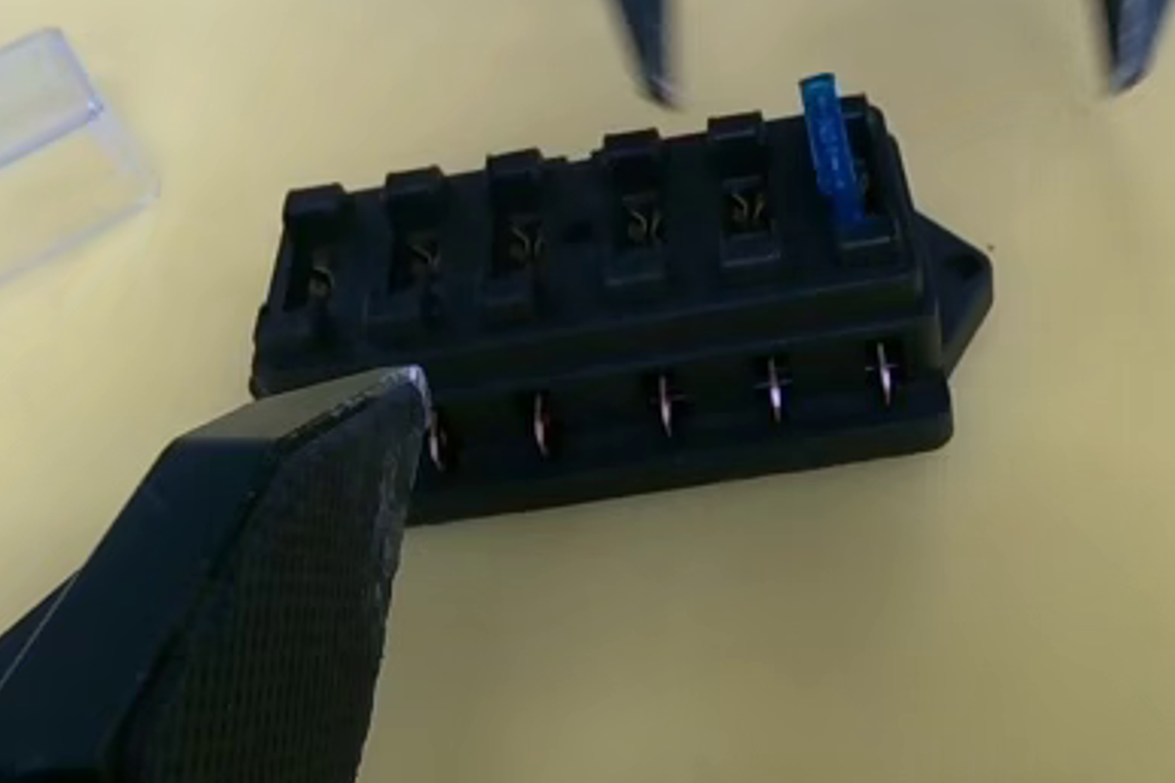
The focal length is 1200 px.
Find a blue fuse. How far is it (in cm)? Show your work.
Pixel: (836, 177)
Opposite edges: (815, 78), (848, 226)
Size in the image = √((848 - 815)² + (226 - 78)²) = 152 px
Real size ≈ 2.0 cm
Distance from the camera = focal length × real size / size in the image = 1200 × 2.0 / 152 = 15.8 cm
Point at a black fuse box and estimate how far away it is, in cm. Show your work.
Pixel: (636, 317)
Opposite edges: (252, 375), (983, 258)
Size in the image = √((983 - 252)² + (375 - 258)²) = 740 px
Real size ≈ 10.2 cm
Distance from the camera = focal length × real size / size in the image = 1200 × 10.2 / 740 = 16.5 cm
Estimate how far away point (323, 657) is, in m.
0.079
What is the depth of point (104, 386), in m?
0.193
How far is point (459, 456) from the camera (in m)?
0.161
